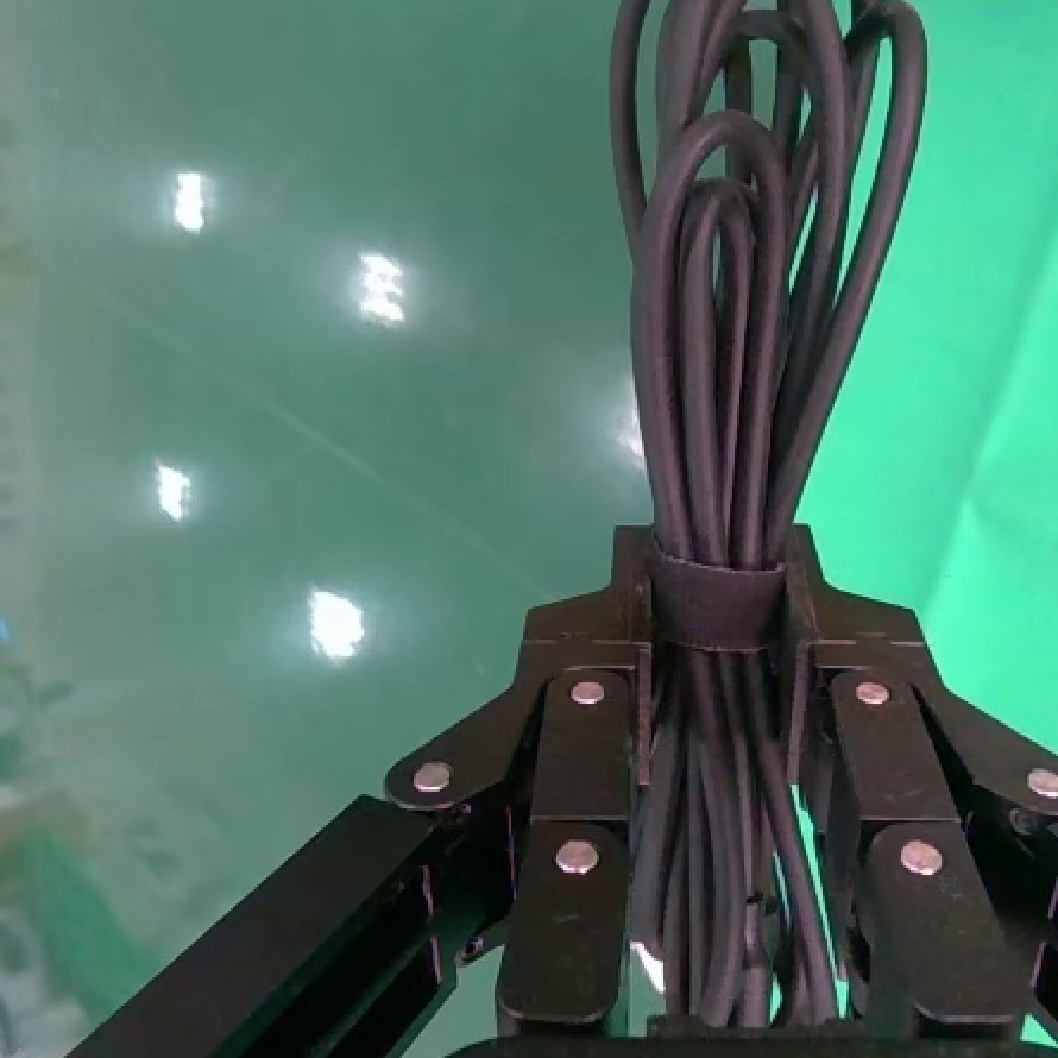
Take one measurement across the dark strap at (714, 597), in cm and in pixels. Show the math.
Real size ≈ 1.2 cm
Edge pixels: (708, 649), (718, 569)
Size in the image = sqrt((718 - 708)^2 + (649 - 569)^2) = 81 px
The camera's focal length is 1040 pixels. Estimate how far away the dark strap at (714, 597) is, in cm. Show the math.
Distance from the camera = focal length * real size / size in the image = 1040 * 1.2 / 81 = 15.4 cm
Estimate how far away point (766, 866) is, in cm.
15.0
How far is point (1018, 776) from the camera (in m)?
0.110
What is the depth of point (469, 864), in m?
0.107
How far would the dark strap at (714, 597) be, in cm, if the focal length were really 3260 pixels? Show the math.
Distance from the camera = focal length * real size / size in the image = 3260 * 1.2 / 81 = 48.3 cm
